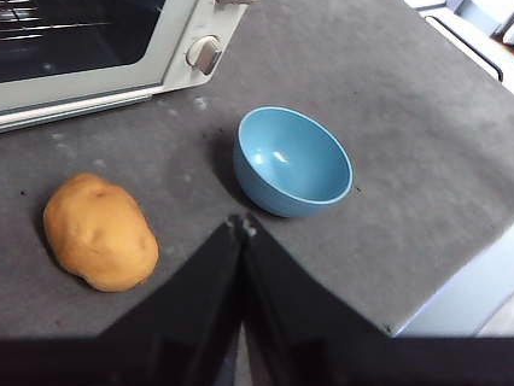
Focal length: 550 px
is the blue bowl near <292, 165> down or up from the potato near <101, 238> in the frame up
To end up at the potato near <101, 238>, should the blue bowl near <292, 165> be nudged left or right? left
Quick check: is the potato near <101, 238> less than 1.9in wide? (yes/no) no
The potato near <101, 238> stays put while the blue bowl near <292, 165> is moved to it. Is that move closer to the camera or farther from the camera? closer
